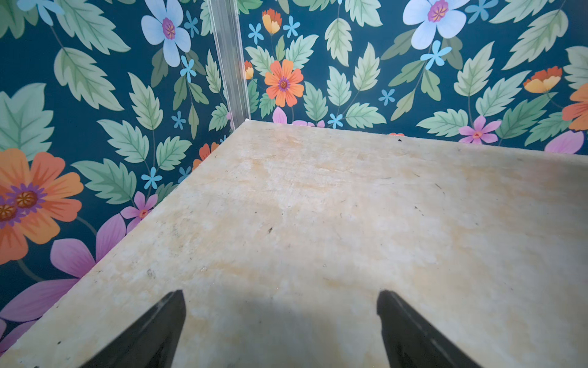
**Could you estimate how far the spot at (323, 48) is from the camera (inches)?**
14.7 in.

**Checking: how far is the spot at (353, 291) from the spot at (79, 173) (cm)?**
31.2 cm.

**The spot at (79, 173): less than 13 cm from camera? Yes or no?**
No.

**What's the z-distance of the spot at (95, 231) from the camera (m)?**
0.247 m.

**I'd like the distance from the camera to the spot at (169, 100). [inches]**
12.7 in.

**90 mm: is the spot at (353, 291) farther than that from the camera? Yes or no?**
Yes.

